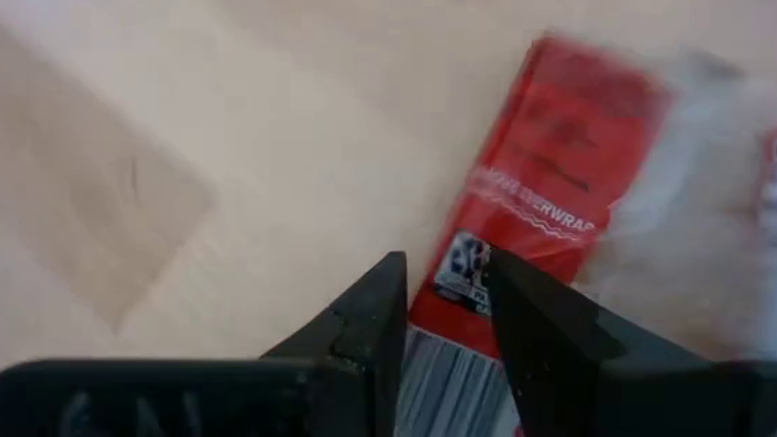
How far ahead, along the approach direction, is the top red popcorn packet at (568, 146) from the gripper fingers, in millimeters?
13 millimeters along the approach axis.
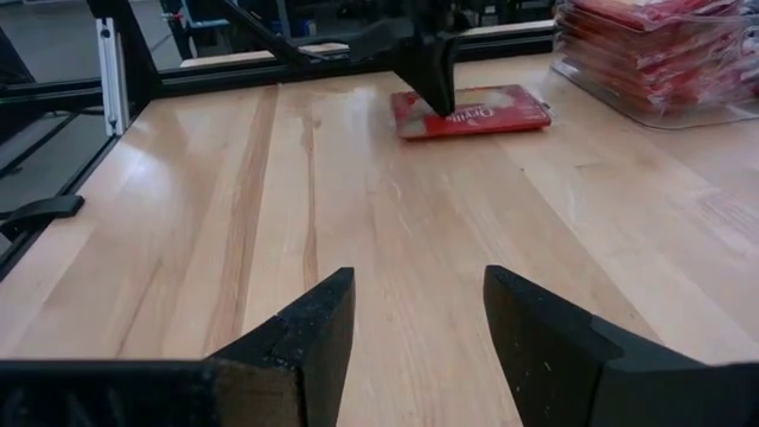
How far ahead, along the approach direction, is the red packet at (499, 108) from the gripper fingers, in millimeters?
338 millimeters along the approach axis.
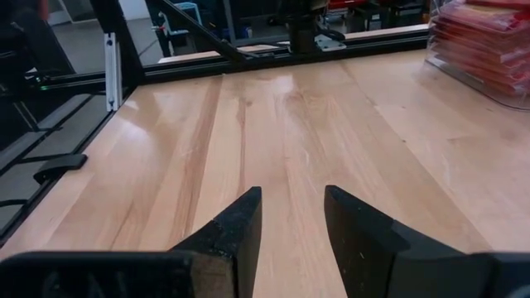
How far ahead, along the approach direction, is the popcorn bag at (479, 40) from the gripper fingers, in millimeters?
290 millimeters along the approach axis.
